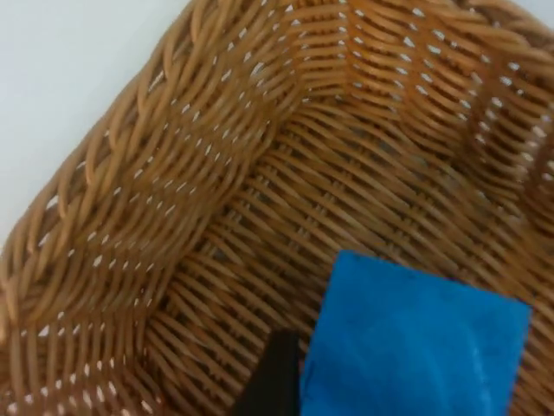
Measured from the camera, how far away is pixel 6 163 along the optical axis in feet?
0.736

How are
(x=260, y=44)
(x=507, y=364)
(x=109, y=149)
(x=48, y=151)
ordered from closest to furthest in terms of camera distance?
(x=507, y=364), (x=109, y=149), (x=260, y=44), (x=48, y=151)

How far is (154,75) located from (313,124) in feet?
0.216

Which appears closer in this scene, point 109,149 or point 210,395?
point 109,149

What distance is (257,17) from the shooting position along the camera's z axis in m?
0.168

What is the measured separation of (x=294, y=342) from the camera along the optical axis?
106 millimetres

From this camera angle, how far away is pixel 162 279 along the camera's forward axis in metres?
0.192

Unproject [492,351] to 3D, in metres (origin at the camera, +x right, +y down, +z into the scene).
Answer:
(0.052, 0.032, 0.130)

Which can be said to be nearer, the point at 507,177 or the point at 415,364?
the point at 415,364

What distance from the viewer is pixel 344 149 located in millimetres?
198

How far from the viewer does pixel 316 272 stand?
0.191m

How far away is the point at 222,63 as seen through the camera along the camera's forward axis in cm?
16.6

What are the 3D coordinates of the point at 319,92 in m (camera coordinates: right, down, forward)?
(0.015, -0.047, 0.201)

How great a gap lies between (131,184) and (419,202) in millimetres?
101

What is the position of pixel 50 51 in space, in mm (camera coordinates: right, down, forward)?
(-100, -72, 233)

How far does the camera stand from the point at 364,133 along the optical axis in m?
0.199

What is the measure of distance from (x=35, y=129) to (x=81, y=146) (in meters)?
0.084

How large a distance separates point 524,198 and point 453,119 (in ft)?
0.124

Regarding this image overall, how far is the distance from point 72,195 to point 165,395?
7.9 cm

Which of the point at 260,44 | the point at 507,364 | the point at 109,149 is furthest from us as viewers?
the point at 260,44

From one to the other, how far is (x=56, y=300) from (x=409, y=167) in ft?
0.419

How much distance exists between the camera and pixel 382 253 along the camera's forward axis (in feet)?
0.622

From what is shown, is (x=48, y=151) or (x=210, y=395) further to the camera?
(x=48, y=151)
